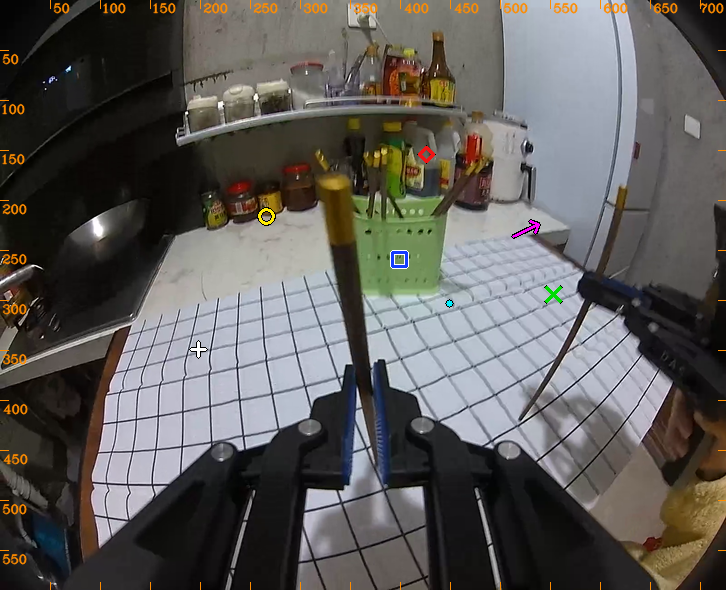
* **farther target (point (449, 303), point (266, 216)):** point (266, 216)
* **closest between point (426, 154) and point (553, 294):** point (553, 294)
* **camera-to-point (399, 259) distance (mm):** 399
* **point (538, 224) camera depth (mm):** 693
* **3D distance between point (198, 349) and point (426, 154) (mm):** 783
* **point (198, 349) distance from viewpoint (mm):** 345
